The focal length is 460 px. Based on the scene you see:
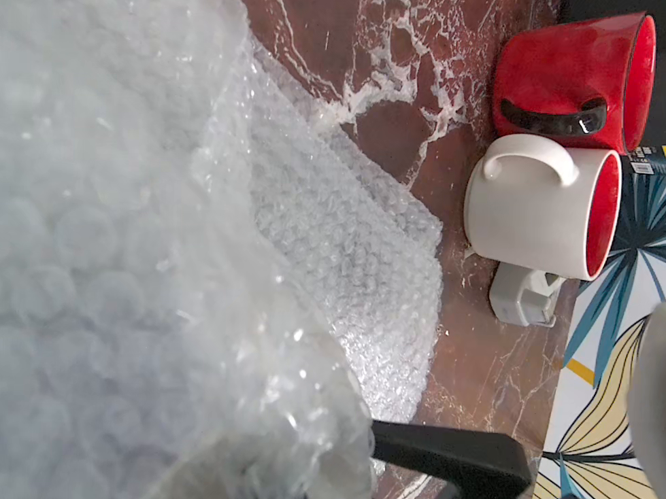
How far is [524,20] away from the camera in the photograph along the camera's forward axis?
39.2 cm

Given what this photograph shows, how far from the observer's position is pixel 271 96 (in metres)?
0.20

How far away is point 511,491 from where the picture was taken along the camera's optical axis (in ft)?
0.49

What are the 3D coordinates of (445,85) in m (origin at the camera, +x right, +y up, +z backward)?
(0.072, 0.103, -0.313)

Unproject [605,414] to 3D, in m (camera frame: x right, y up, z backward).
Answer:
(0.360, -0.206, -0.694)

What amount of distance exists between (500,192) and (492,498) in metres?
0.23

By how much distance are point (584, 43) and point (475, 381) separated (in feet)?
0.90

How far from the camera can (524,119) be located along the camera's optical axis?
1.105 feet

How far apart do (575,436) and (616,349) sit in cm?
12.8

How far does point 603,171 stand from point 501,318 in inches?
6.25

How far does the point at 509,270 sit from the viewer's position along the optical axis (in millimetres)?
432

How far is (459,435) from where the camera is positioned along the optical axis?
161mm

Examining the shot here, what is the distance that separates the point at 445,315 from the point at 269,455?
0.30 meters

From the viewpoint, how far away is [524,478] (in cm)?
14.9

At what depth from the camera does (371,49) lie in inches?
9.72

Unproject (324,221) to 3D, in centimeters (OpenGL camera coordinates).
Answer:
(-0.6, 1.4, -23.9)

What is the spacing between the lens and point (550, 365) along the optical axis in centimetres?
64.4

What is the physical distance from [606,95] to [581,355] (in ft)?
1.64
